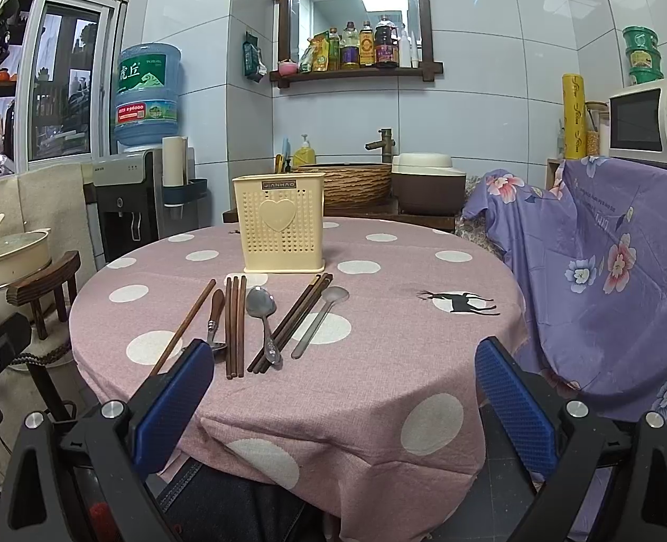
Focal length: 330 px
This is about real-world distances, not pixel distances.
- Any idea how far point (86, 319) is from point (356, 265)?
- 43.6 cm
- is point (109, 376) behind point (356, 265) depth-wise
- no
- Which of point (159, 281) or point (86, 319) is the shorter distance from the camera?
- point (86, 319)
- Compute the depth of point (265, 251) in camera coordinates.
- 51.1 cm
